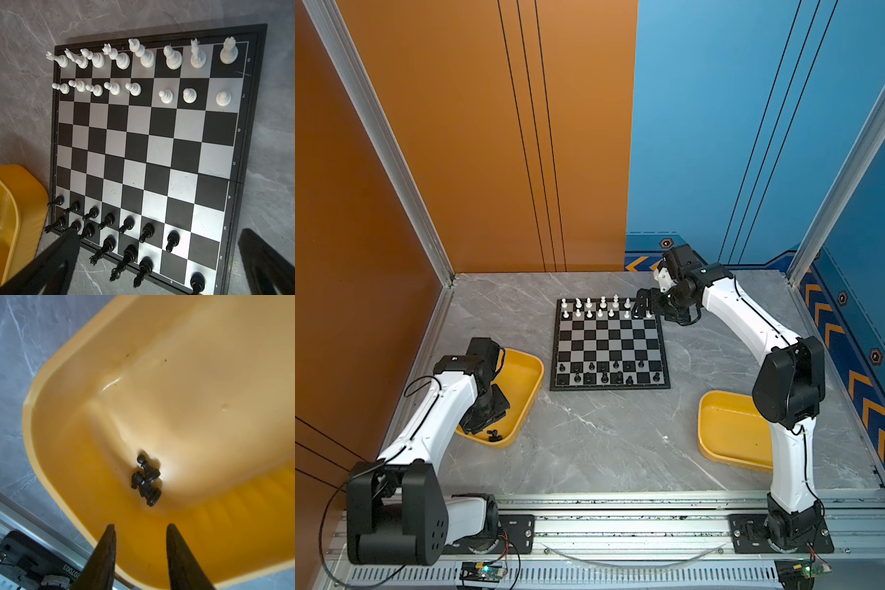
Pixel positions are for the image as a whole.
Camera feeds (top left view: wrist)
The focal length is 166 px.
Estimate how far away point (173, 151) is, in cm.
21.5
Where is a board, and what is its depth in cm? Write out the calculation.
Pixel: (158, 142)
Edge pixels: (148, 279), (160, 35)
Span in pixels = sqrt((160 - 148)^2 + (279 - 35)^2) = 244 px
Actual span ≈ 31.5 cm
Depth = focal length * actual span / span in pixels = 166 * 31.5 / 244 = 21.4 cm
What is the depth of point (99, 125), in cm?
25.8
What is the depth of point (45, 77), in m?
0.33
